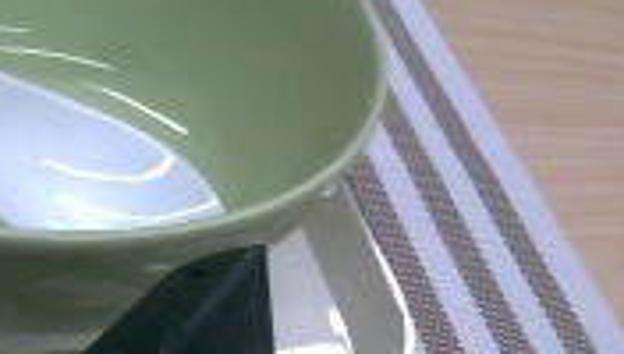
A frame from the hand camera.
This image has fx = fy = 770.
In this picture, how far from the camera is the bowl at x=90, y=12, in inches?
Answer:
8.0 inches.
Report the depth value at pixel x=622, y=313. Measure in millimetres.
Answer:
233 millimetres.
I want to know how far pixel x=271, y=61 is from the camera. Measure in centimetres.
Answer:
19.0 centimetres.
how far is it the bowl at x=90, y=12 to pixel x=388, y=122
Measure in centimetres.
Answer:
9.8 centimetres.
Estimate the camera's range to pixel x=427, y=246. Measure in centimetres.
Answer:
22.7 centimetres.
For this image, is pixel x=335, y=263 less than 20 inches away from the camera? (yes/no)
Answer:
Yes.
